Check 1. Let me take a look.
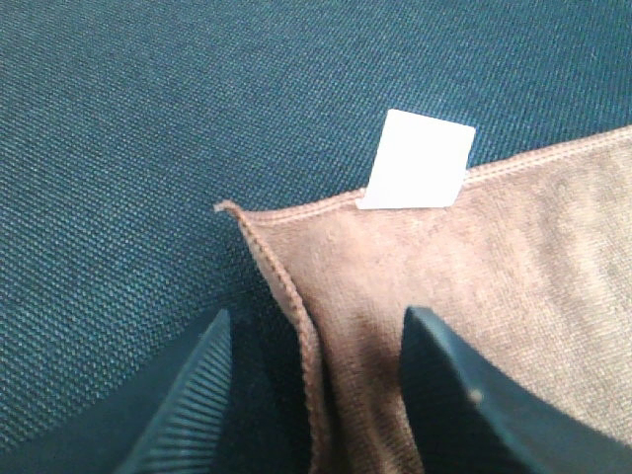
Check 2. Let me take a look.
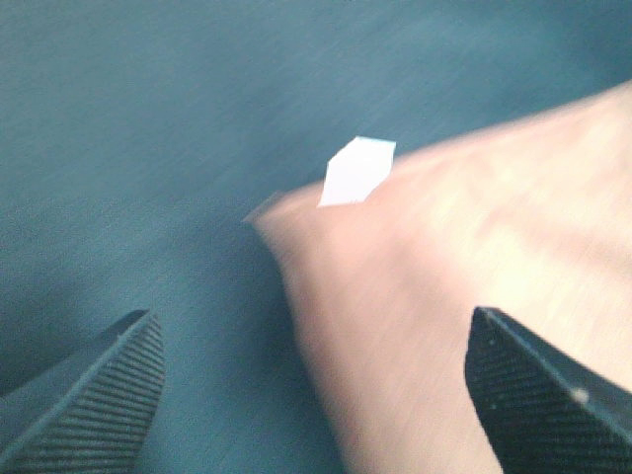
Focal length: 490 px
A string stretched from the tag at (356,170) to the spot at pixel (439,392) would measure 14.6 cm.
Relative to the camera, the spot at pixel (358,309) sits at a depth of 29.5 cm.
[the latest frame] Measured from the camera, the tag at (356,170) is 32.7 cm away.
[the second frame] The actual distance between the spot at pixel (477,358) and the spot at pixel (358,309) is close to 18.2 cm.
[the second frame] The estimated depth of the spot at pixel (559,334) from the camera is 28.2 cm.
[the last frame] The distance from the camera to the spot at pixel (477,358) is 11.5 cm.
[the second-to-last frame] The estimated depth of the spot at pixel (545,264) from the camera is 14.7 cm.
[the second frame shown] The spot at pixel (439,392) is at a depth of 27.7 cm.
